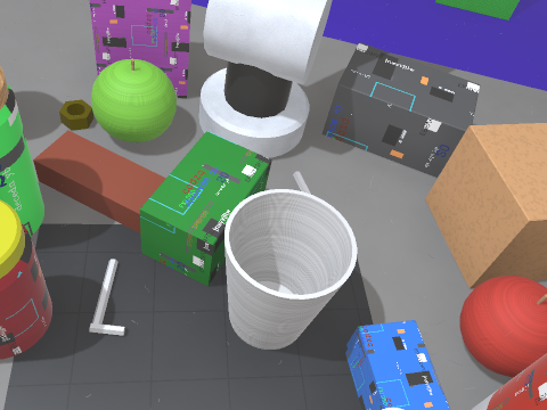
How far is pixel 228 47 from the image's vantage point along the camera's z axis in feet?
1.432

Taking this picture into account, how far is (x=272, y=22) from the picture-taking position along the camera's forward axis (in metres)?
0.415

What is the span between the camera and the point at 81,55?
564 millimetres

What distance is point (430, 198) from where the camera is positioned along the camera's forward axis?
0.502 m

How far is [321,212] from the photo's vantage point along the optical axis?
36.0cm

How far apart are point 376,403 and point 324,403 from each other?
40 mm

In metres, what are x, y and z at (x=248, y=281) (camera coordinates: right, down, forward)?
(-0.014, 0.044, 0.308)

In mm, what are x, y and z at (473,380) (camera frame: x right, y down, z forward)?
(149, 131, 400)

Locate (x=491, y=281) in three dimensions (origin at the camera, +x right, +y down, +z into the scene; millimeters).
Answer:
(159, 56, 394)

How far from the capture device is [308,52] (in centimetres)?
42.0

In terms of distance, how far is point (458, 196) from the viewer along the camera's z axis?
1.507 feet

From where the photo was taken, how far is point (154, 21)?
47.6cm

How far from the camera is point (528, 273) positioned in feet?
1.489

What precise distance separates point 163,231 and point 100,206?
0.259 ft

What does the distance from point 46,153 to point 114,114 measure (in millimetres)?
64
